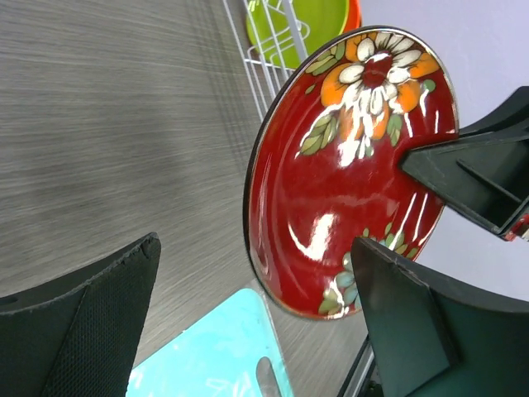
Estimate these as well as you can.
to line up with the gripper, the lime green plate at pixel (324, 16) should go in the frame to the left.
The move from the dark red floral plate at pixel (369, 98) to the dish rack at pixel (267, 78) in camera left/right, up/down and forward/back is 51 mm left, 139 mm up and 341 mm forward.
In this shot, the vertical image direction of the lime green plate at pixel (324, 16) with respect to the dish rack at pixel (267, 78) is up.
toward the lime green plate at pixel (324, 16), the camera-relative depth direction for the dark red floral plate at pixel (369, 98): farther
